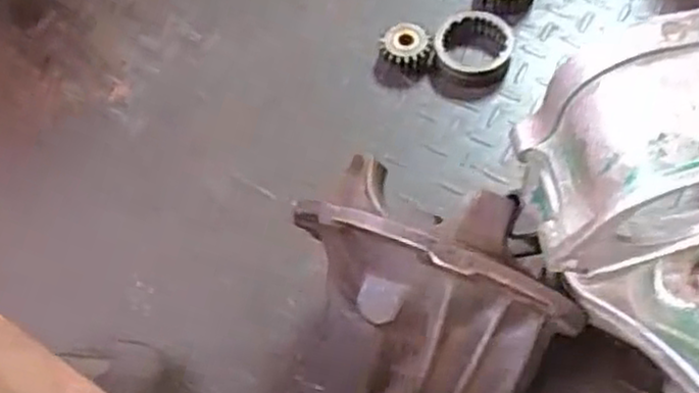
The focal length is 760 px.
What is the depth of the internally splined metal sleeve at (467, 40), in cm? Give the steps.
Opposite edges: (432, 47), (513, 47)
Actual size ≈ 7.4 cm
Apparent size = 513 - 432 = 81 px
Distance = focal length × actual size / apparent size = 760 × 7.4 / 81 = 69.4 cm
